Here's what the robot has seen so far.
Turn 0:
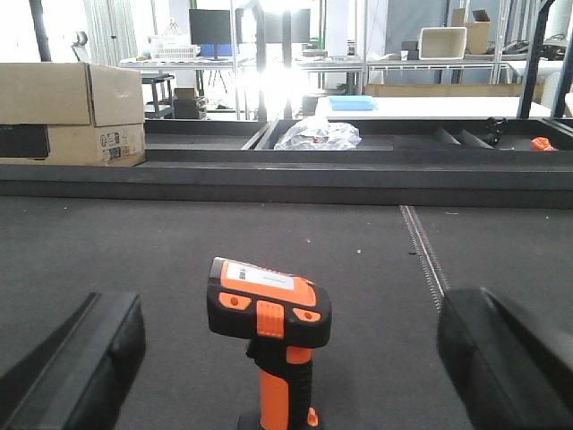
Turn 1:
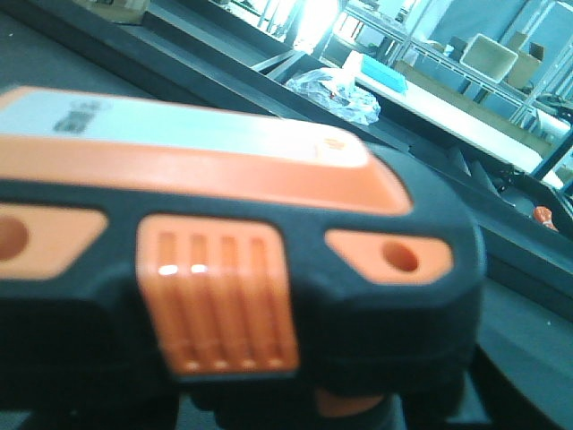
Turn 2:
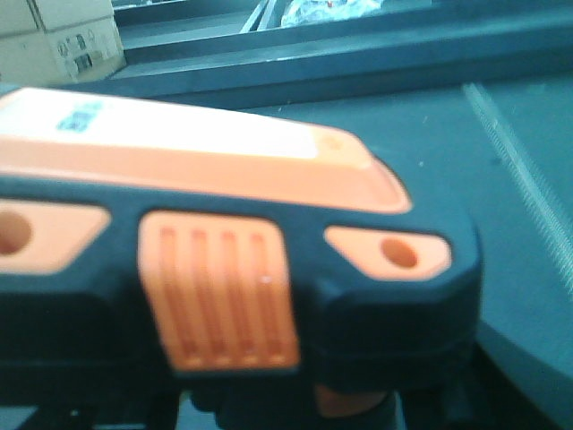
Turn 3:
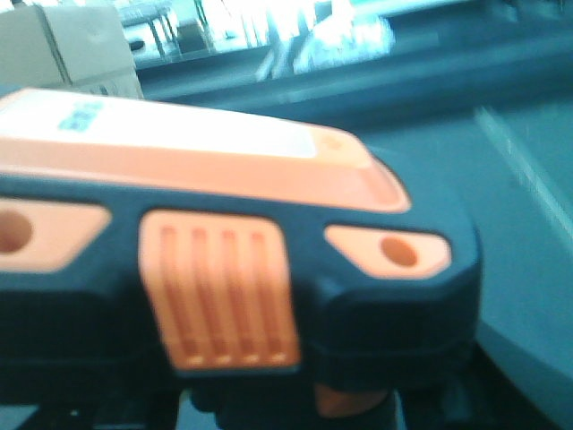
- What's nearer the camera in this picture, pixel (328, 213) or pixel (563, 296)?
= pixel (328, 213)
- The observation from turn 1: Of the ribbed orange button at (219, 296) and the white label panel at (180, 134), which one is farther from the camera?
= white label panel
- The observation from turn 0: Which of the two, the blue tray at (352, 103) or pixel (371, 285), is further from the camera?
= blue tray at (352, 103)
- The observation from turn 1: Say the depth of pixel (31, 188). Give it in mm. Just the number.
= 63
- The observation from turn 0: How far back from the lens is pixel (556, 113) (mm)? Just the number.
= 1868
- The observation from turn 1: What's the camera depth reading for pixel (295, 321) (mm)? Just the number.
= 61
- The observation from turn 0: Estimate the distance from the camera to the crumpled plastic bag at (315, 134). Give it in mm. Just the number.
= 1618
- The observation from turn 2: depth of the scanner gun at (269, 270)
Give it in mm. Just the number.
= 62
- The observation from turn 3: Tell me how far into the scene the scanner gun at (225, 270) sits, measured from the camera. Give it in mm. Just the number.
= 58
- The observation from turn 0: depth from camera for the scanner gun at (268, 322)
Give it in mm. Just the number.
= 330
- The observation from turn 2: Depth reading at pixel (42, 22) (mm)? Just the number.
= 747
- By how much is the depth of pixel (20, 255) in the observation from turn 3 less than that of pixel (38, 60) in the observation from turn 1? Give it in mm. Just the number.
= 626
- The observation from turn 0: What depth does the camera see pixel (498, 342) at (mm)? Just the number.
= 90
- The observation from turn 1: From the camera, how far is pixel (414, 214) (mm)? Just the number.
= 71
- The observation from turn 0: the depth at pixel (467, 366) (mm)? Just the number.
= 93
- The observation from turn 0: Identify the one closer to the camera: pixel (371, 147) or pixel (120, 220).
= pixel (120, 220)
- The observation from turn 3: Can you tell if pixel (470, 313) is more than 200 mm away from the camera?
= no
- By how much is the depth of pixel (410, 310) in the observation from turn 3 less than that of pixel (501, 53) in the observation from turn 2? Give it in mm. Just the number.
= 609
